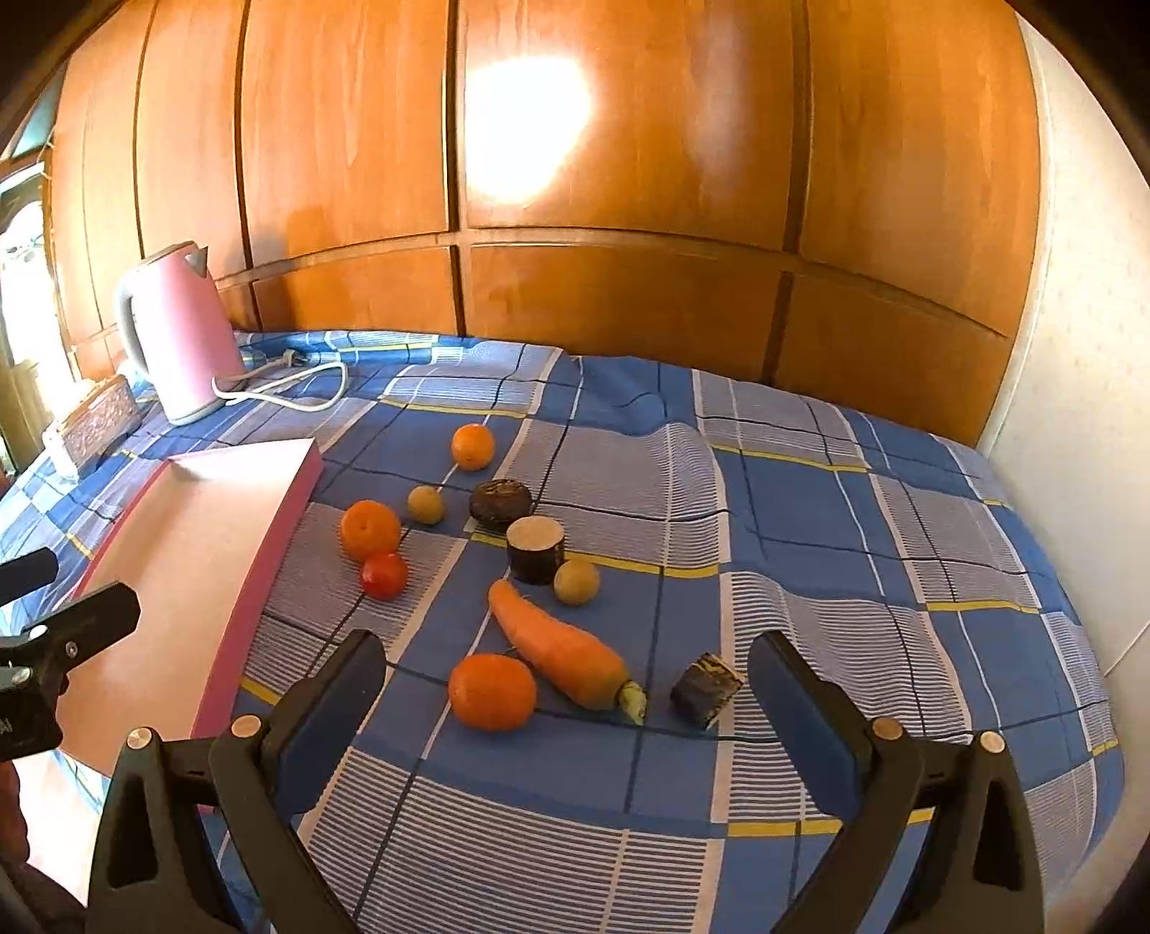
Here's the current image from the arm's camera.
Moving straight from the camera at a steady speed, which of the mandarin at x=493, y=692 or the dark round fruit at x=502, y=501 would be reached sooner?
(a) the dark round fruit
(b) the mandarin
b
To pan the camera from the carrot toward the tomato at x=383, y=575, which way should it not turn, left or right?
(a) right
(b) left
a
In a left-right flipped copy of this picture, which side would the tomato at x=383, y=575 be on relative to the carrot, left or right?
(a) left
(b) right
b
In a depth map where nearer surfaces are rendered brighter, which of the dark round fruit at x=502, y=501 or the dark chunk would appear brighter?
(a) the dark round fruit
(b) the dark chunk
b
